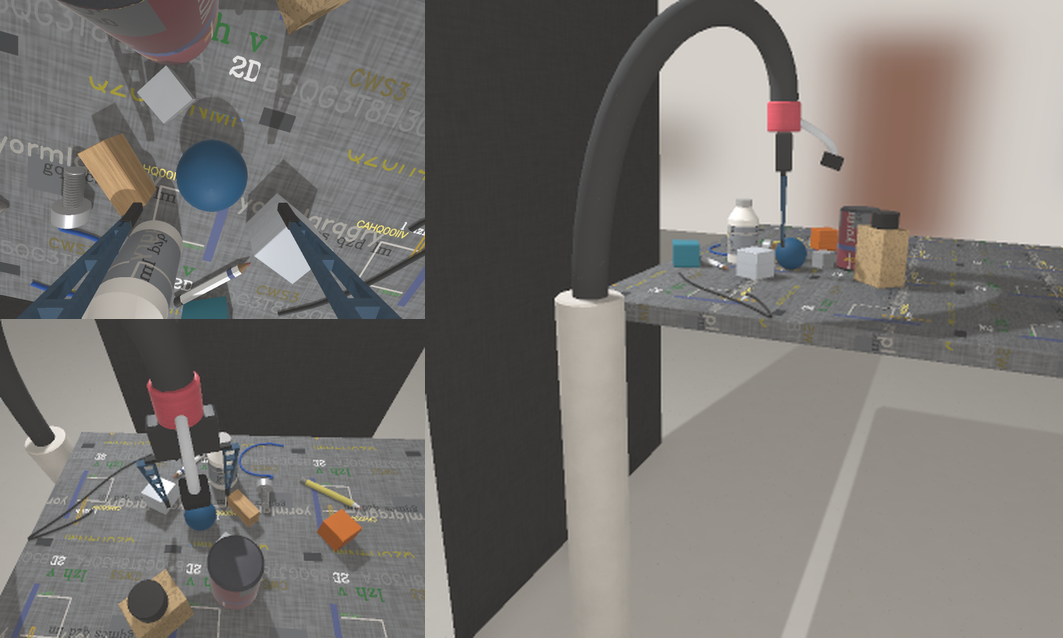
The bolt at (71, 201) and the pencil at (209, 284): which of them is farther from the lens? pencil
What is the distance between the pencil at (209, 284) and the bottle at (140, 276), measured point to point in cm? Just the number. 10.4
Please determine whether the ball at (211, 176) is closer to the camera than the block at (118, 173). yes
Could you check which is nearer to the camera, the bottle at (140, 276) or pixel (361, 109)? bottle at (140, 276)
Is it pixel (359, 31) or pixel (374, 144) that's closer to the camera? pixel (359, 31)
